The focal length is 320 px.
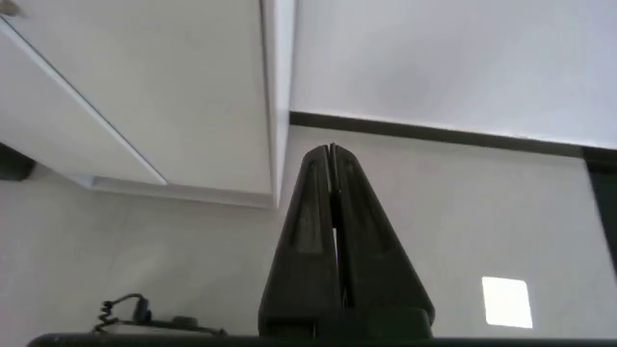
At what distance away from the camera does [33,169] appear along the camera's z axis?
919 millimetres

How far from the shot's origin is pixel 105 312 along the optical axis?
814 millimetres

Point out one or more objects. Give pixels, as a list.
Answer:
- coiled cable [126, 310]

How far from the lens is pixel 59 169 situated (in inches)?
32.83
